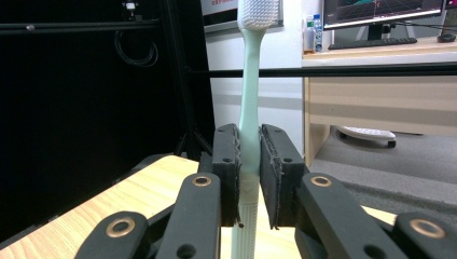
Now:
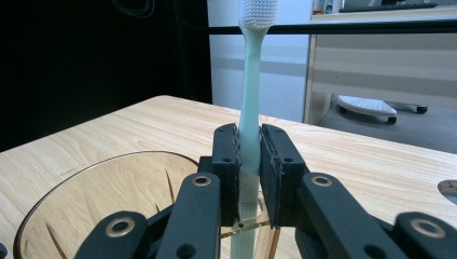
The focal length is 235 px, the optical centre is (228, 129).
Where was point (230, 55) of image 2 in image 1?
[230, 92]
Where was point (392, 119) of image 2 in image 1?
[392, 143]
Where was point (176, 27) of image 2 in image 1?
[178, 71]
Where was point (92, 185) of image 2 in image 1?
out of view
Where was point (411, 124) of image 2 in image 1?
[411, 147]
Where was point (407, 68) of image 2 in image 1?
[397, 100]
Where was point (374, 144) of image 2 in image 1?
hidden
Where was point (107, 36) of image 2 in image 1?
[115, 85]
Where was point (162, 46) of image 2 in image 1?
[166, 89]
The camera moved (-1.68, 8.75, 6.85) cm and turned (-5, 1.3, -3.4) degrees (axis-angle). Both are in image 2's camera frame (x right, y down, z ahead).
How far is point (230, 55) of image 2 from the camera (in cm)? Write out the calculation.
In image 1: (230, 92)
Lens distortion: small
Without the rotation = (230, 92) rotated by (5, -1.3, 3.4) degrees = (228, 71)
Shift in y = 71 - 55 = 16 px
Pixels from centre = 71 - 129 = -58 px
Depth = (focal length * move down - pixels from centre * move ahead) / shift = (235 * 8.75 - (-58) * 6.85) / 16 = (2056.25 - (-397.3)) / 16 = 2453.55 / 16 = 153.3 cm
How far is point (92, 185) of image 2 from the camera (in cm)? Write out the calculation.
In image 1: out of view, so can't triangulate
Depth by eye ≈ 12.5 cm
